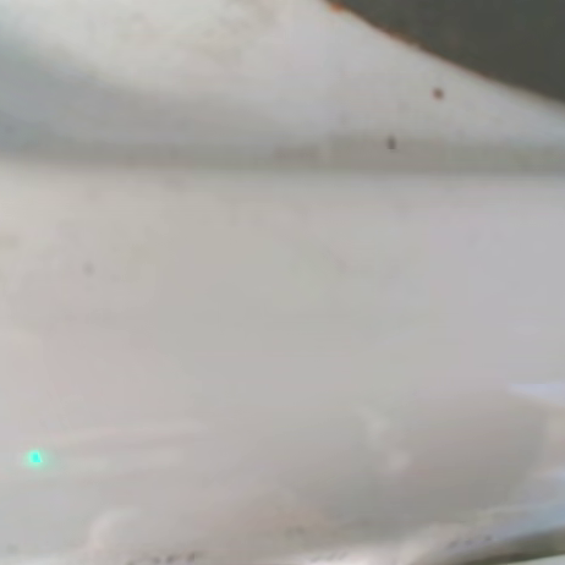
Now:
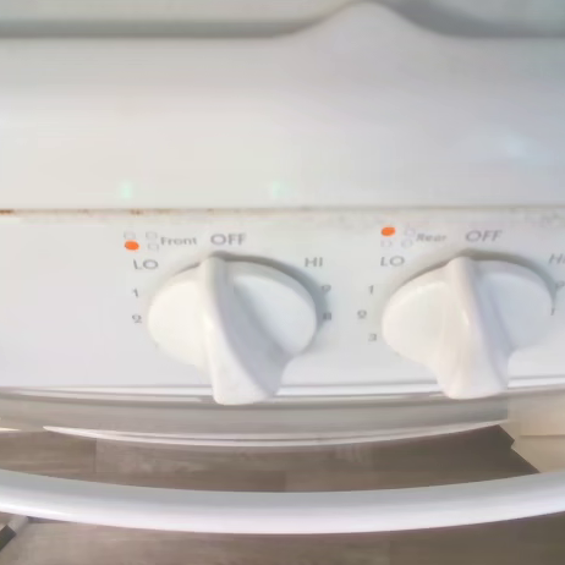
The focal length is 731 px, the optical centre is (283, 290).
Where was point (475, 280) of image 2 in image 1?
out of view
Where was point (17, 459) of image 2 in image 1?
out of view
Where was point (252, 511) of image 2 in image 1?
out of view
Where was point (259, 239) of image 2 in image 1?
out of view
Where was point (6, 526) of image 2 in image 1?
out of view
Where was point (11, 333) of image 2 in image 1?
out of view
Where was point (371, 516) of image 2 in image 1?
out of view
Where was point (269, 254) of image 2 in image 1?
out of view
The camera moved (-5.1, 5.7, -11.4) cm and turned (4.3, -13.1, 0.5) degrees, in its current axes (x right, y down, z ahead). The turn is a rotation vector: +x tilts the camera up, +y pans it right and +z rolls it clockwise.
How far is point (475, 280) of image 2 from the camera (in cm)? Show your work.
In image 1: out of view, so can't triangulate
Depth ≈ 20.1 cm
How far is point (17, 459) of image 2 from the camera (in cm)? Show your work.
In image 1: out of view, so can't triangulate
Depth ≈ 108.4 cm
